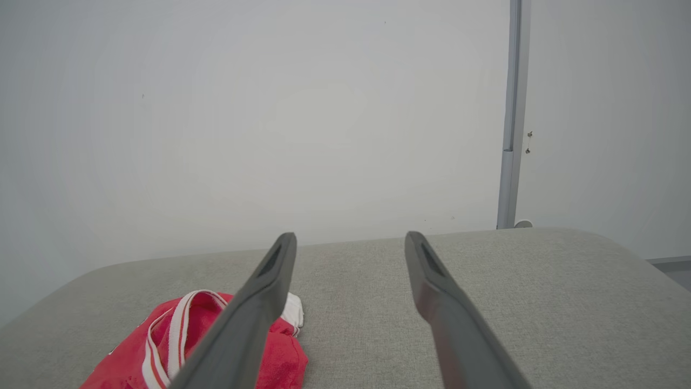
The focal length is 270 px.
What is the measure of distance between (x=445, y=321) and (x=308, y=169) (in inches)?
22.47

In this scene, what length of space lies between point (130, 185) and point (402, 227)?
697 mm

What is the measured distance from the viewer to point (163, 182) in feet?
2.180

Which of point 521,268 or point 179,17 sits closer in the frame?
point 521,268

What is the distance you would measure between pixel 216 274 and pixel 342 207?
0.306 m

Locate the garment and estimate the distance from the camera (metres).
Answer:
(183, 346), 0.225 metres

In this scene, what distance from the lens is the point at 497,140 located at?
1.877 feet

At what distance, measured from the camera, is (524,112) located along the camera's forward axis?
1.907ft

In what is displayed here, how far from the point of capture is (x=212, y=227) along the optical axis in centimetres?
69.9

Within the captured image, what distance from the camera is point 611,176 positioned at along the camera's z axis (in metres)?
0.620

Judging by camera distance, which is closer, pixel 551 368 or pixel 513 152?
pixel 551 368

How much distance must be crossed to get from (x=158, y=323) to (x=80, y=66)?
67.2 cm

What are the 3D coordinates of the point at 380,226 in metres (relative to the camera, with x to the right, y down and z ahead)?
(0.089, 0.082, 0.664)

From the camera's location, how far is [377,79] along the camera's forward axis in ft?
1.786

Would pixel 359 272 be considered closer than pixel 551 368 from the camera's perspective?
No

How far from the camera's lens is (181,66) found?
0.563 metres

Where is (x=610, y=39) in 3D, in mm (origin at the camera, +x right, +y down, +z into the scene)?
(548, -318, 520)

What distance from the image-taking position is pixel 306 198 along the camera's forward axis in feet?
2.135
